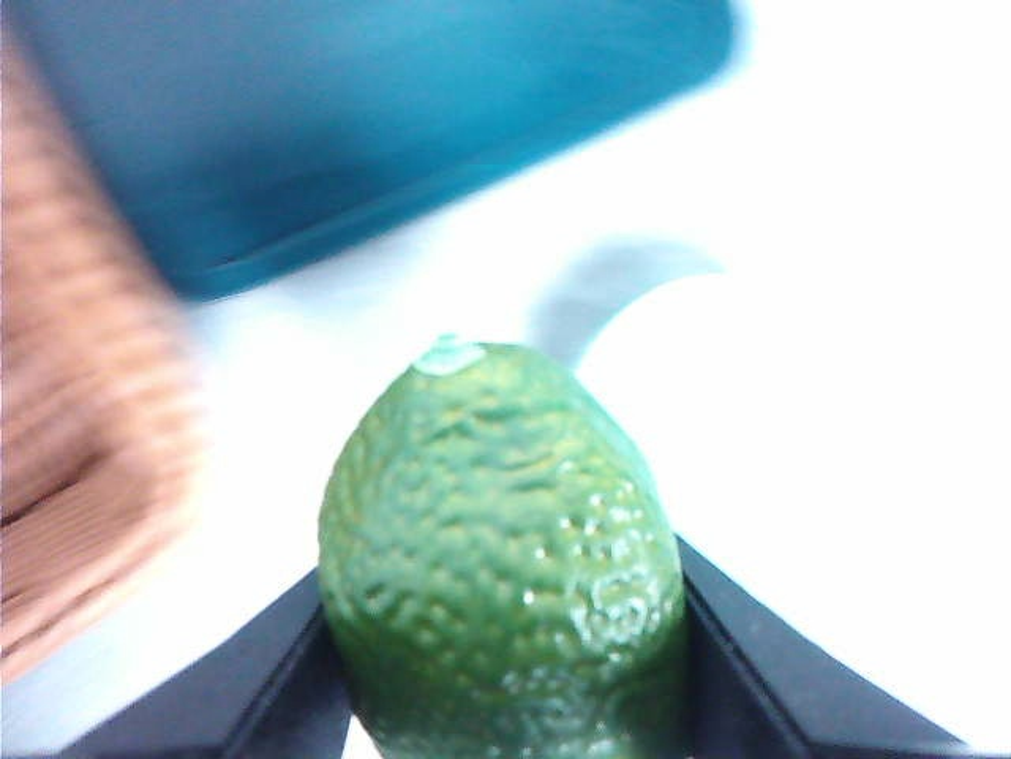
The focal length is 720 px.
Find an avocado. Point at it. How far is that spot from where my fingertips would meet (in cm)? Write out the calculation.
Where the fingertips would meet: pixel (522, 552), depth ≈ 12.3 cm
Avocado: pixel (501, 554), depth ≈ 7.7 cm
Forward = object depth - fingertip depth = 7.7 - 12.3 = -4.6 cm
Right of the fingertips ≈ -0.3 cm
Down from the fingertips ≈ -1.1 cm
Distance = √(forward² + right² + down²) = √((-4.6)² + (-0.3)² + (-1.1)²) = 4.7 cm
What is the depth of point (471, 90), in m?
0.288
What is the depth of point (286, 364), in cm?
27.0
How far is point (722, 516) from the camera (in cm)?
32.9
